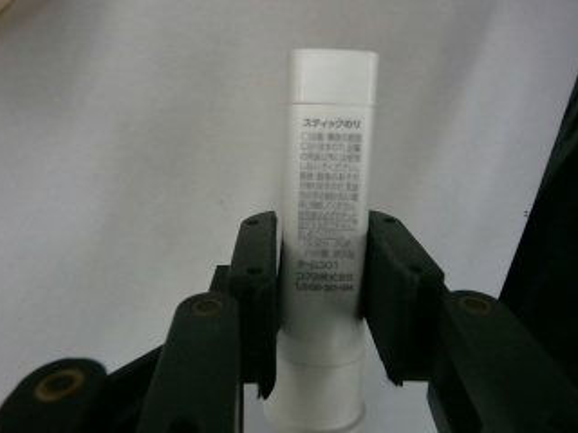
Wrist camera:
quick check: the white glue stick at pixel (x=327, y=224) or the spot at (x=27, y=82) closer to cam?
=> the white glue stick at pixel (x=327, y=224)
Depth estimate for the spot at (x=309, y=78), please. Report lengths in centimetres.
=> 7.6 cm
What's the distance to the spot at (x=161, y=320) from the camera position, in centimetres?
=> 15.7 cm
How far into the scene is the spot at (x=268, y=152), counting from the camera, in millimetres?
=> 165 mm
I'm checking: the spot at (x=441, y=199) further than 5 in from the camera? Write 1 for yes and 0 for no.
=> 1
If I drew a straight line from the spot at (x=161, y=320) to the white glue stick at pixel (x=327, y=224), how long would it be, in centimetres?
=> 10.6 cm
